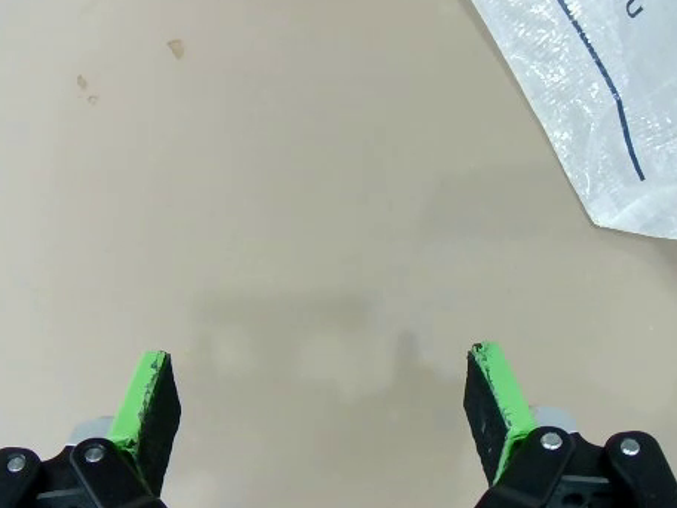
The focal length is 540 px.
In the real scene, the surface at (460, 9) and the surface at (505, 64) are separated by 0.04 meters, point to point.
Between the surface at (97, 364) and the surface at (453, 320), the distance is 0.18 meters.
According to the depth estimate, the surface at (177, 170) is 0.26 meters from the camera.
